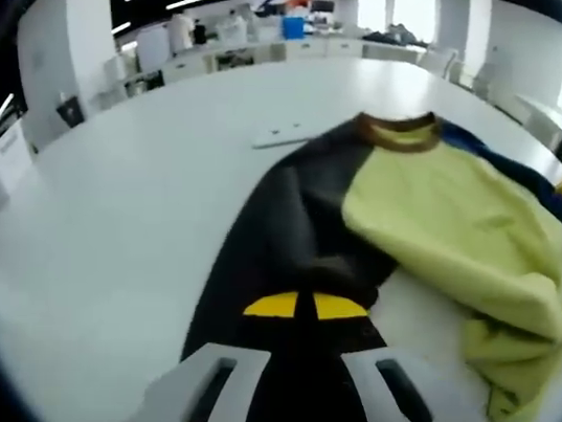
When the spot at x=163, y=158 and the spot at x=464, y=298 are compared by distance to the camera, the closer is the spot at x=464, y=298.
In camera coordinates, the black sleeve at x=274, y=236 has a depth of 145 millimeters.
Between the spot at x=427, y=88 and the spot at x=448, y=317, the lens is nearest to the spot at x=448, y=317.
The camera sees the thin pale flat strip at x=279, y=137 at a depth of 269 millimeters.
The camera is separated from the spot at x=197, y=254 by 164 millimeters.
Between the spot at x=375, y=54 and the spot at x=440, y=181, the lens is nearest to the spot at x=440, y=181.
